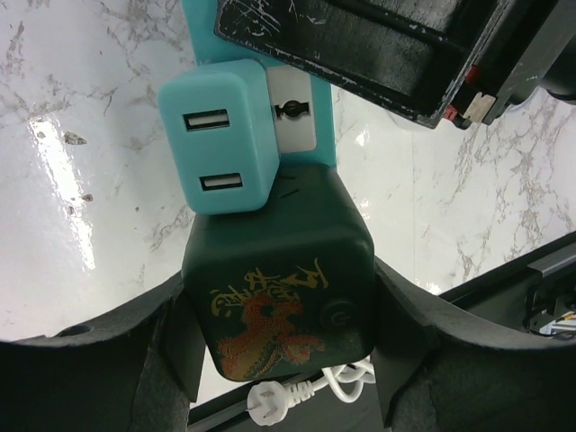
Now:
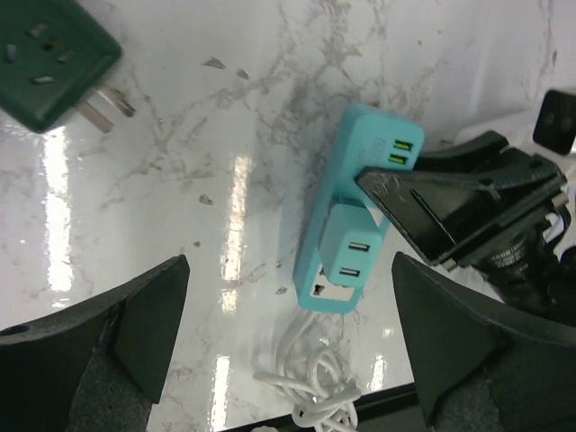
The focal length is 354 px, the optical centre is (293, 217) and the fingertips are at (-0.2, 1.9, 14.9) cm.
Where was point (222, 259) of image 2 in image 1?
[130, 209]
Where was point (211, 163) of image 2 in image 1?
[59, 88]
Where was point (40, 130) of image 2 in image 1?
out of view
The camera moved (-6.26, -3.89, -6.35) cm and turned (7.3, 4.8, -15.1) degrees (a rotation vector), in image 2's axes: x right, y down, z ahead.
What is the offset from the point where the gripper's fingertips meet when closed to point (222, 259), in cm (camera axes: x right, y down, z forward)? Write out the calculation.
Same point in image 1: (130, 209)
Lens distortion: small
Without the rotation = (130, 209) rotated by (-7.3, -4.8, 15.1) degrees = (95, 206)
Parallax in x = 95 - 222 = -127 px
Pixels from centre = 95 - 293 = -198 px
Depth = (focal length · move right - pixels from centre · move ahead) / parallax = (354 · (-6.26) - (-198) · (-6.35)) / (-127) = (-2216.04 - 1257.3) / (-127) = -3473.34 / (-127) = 27.3 cm
Right of the camera = (x - centre x) · depth / focal length = (222 - 293) · 27.3 / 354 = -5.5 cm
Down from the camera = (y - centre y) · depth / focal length = (259 - 217) · 27.3 / 354 = 3.2 cm
From the fingertips = (right, down, depth) - fingertips = (-5.5, 3.2, 27.3) - (-0.2, 1.9, 14.9) = (-5.3, 1.3, 12.4) cm
Would the fingertips close on that exact spot? no
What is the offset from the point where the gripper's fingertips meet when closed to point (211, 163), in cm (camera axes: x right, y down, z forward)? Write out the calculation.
Same point in image 1: (59, 88)
Lens distortion: small
Without the rotation = (59, 88) rotated by (-7.3, -4.8, 15.1) degrees = (64, 71)
Parallax in x = 64 - 211 = -147 px
Pixels from centre = 64 - 293 = -229 px
Depth = (focal length · move right - pixels from centre · move ahead) / parallax = (354 · (-6.26) - (-229) · (-6.35)) / (-147) = (-2216.04 - 1454.15) / (-147) = -3670.19 / (-147) = 25.0 cm
Right of the camera = (x - centre x) · depth / focal length = (211 - 293) · 25.0 / 354 = -5.8 cm
Down from the camera = (y - centre y) · depth / focal length = (163 - 217) · 25.0 / 354 = -3.8 cm
From the fingertips = (right, down, depth) - fingertips = (-5.8, -3.8, 25.0) - (-0.2, 1.9, 14.9) = (-5.6, -5.7, 10.1) cm
Would the fingertips close on that exact spot? no
